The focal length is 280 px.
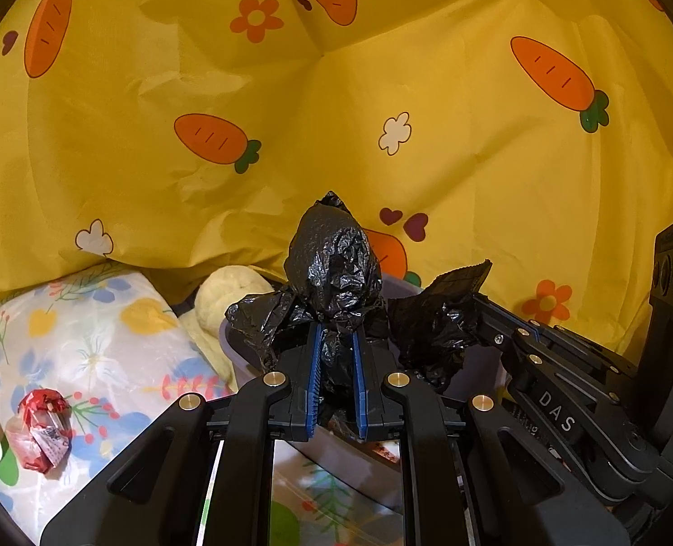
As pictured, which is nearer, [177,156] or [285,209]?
[177,156]

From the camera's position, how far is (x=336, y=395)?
109mm

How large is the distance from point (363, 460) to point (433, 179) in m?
0.356

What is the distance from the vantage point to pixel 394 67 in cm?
33.0

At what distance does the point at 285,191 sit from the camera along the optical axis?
0.510 meters

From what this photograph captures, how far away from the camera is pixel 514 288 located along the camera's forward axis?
13.97 inches

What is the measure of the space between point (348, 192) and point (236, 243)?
23.1 centimetres

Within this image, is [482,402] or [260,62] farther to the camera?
[260,62]

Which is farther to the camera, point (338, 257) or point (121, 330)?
point (121, 330)

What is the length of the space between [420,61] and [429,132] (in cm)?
11.9

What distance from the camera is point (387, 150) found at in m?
0.383

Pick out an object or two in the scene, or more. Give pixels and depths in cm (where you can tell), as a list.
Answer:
- black plastic trash bag (334, 261): 11.3 cm
- cream plush toy (226, 298)
- floral cover (91, 333)
- crumpled red-and-white wrapper (41, 428)

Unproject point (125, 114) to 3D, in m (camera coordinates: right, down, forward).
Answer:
(-0.307, -0.224, 0.258)

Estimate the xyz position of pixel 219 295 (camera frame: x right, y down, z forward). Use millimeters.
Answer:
(-168, 34, 372)

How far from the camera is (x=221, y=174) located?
428 mm

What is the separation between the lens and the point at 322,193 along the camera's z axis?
1.596 ft

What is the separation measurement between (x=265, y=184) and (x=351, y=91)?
0.235 metres

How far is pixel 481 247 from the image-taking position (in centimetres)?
37.0
